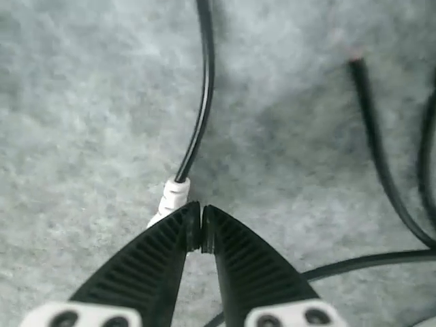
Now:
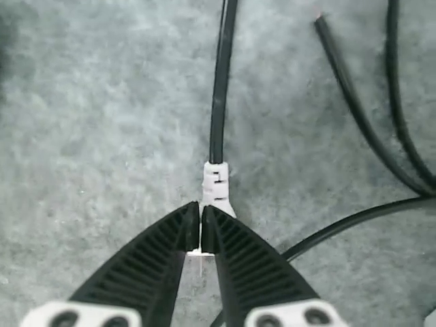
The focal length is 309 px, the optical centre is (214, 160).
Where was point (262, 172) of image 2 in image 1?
[270, 205]
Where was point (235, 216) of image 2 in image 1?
hidden
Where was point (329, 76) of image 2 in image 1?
[357, 119]
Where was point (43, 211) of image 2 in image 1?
[44, 222]
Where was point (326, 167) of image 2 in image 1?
[338, 207]
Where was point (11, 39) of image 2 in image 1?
out of view
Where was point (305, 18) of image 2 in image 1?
[341, 57]
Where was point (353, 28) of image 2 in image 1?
[396, 73]
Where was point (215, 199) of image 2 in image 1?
hidden
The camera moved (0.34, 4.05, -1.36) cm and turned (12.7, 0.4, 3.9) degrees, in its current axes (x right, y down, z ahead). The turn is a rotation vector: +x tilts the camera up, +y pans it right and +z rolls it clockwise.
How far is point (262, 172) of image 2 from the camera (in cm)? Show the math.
Same point in image 1: (270, 205)
Lens distortion: small
Without the rotation = (270, 205) rotated by (-12.7, -0.4, -3.9) degrees = (276, 274)
Parallax in y = 274 - 172 = 102 px
Pixels from centre = 274 - 160 = 114 px
Depth = (focal length * move down - pixels from centre * move ahead) / parallax = (309 * 4.05 - 114 * (-1.36)) / 102 = (1251.45 - (-155.04)) / 102 = 1406.49 / 102 = 13.8 cm
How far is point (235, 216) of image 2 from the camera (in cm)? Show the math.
Same point in image 1: hidden, so can't triangulate
Depth by eye ≈ 14.2 cm
